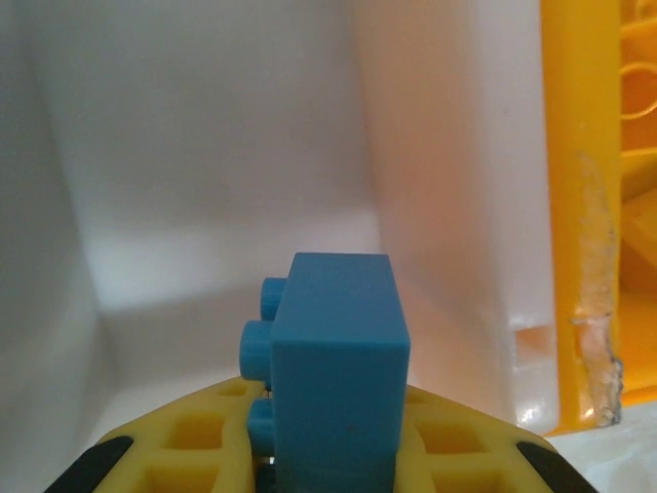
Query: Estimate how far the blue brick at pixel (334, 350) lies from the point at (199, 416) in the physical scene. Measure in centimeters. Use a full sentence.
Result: The distance separating the point at (199, 416) and the blue brick at pixel (334, 350) is roughly 3.1 cm.
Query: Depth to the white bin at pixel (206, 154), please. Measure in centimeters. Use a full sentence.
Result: Measured from the camera, the white bin at pixel (206, 154) is 12.9 cm away.
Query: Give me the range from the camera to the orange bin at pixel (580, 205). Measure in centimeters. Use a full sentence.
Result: In camera coordinates, the orange bin at pixel (580, 205) has a depth of 6.3 cm.
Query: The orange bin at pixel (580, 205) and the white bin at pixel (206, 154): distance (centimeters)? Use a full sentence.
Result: A string stretched from the orange bin at pixel (580, 205) to the white bin at pixel (206, 154) would measure 10.5 cm.
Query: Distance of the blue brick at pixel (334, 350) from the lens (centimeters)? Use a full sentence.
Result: Seen from the camera, the blue brick at pixel (334, 350) lies at a depth of 5.5 cm.
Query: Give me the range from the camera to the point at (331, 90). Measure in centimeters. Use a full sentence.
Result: The point at (331, 90) lies at roughly 12.9 cm from the camera.
